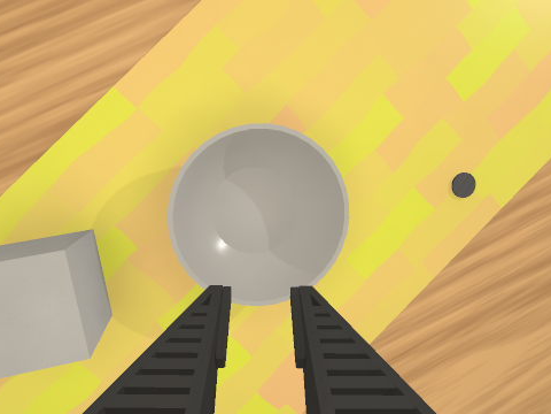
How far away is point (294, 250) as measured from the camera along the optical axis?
0.266 metres

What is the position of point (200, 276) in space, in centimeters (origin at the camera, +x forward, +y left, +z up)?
(23.5, 4.4, -4.1)

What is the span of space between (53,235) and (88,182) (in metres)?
0.039

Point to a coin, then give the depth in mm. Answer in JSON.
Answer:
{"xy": [463, 185], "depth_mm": 293}

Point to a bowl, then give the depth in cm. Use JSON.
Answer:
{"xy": [258, 213], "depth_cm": 26.4}

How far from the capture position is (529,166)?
0.998 ft

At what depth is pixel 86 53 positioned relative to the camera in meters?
0.236

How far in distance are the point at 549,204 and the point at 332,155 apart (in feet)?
0.583

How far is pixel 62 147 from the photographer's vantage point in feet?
0.782

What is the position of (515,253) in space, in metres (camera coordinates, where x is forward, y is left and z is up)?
(0.313, -0.183, -0.036)

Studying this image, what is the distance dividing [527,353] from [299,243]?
0.707ft

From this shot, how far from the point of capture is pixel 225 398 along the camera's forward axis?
27.9 centimetres

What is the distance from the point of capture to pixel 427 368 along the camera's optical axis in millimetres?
310

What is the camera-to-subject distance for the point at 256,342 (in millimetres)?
279

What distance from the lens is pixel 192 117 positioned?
0.825ft

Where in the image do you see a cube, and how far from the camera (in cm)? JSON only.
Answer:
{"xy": [26, 305], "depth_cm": 19.2}

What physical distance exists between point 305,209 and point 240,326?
0.091 m
